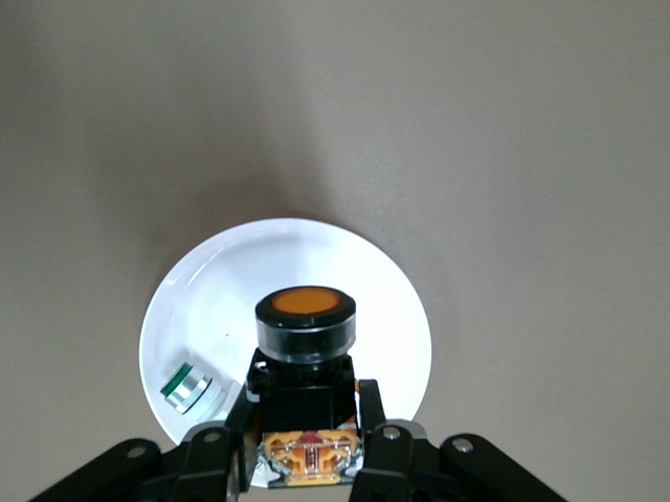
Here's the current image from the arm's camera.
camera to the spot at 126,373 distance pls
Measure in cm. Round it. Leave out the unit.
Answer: 27
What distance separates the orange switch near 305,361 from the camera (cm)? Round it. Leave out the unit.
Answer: 13
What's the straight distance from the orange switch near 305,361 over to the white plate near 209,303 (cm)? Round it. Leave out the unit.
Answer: 14
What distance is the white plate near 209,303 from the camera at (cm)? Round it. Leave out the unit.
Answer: 26
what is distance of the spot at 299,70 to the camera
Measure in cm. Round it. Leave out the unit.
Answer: 24
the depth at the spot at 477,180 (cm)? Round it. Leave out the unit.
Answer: 26
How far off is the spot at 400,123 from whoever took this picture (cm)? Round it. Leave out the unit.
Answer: 25
